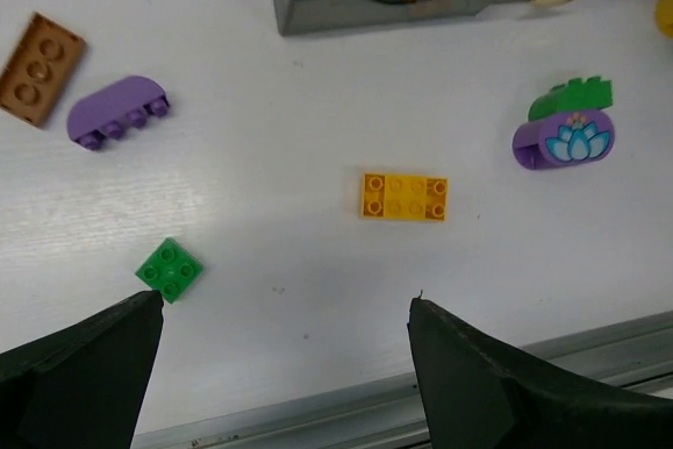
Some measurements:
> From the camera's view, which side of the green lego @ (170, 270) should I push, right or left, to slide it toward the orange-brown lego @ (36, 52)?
Right.
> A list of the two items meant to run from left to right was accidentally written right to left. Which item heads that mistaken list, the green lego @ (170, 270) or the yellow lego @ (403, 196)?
The yellow lego.
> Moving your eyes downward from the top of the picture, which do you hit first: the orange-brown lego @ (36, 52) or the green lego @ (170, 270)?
The orange-brown lego.
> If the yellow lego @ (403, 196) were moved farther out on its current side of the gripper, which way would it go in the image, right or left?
Right.
